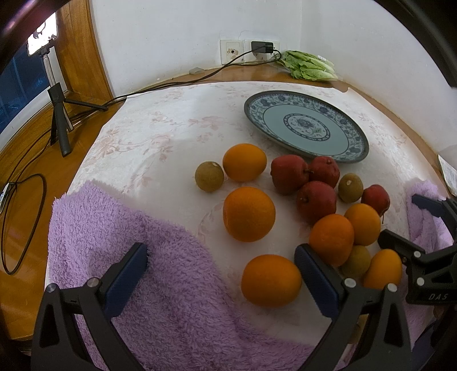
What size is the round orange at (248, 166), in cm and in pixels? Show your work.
Actual size ≈ 3.2 cm
Opposite edges: (230, 148), (258, 176)
Size in pixels = √((258 − 230)² + (176 − 148)²) = 40 px
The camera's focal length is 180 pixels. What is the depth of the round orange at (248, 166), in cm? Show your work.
Distance = focal length × actual size / size in pixels = 180 × 3.2 / 40 = 14.4 cm
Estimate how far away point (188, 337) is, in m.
0.066
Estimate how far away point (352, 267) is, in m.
0.086
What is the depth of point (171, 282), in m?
0.085
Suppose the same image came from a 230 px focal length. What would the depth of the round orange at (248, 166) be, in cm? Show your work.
Distance = focal length × actual size / size in pixels = 230 × 3.2 / 40 = 18.4 cm
